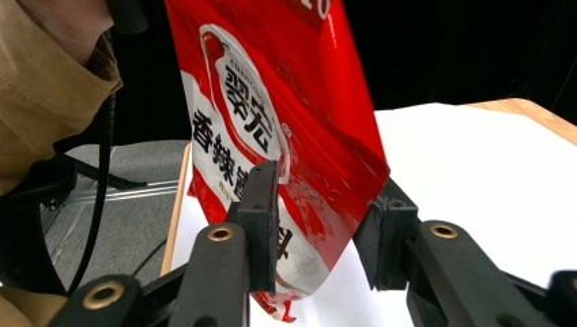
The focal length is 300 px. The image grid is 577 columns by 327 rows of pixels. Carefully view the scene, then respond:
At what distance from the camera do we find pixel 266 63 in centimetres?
9.4

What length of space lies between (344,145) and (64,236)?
1.457 meters

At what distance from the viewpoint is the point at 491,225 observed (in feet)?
0.962

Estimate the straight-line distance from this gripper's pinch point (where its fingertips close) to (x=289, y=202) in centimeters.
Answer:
1.3

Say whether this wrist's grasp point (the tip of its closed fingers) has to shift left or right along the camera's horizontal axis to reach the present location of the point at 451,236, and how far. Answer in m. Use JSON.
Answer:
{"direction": "right", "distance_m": 0.030}

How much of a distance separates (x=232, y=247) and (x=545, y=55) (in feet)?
5.030

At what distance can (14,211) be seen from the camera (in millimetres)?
338

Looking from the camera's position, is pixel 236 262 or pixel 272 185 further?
pixel 272 185

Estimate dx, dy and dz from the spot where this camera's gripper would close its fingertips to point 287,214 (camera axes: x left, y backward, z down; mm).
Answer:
(9, -9, 14)

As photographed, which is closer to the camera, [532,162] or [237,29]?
[237,29]

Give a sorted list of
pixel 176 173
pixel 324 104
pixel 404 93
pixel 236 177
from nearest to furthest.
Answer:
1. pixel 324 104
2. pixel 236 177
3. pixel 404 93
4. pixel 176 173

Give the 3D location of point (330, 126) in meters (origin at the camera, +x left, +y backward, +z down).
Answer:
(-0.011, -0.076, -0.010)

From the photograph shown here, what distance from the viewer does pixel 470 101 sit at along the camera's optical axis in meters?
1.354

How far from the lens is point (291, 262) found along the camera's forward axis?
0.128 m

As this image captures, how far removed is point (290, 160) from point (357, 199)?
0.093 ft

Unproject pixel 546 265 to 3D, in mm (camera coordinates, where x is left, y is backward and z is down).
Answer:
(-227, -258, 89)

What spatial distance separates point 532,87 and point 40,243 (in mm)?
1633

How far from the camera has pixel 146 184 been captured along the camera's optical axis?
1.350m

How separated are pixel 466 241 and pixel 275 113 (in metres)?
0.063

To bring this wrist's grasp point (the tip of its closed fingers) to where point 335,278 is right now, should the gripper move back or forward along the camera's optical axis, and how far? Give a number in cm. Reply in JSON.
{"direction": "forward", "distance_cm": 14.6}

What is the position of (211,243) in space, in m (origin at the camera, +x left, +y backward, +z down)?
(0.017, -0.067, 0.018)

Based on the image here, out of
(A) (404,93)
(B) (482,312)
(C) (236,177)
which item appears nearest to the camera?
(B) (482,312)

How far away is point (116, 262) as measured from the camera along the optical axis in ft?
3.475

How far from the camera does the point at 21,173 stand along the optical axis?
33.0 centimetres

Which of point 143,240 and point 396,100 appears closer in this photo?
point 143,240

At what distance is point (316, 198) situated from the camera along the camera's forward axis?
93mm

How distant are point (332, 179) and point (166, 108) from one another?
1.257 meters
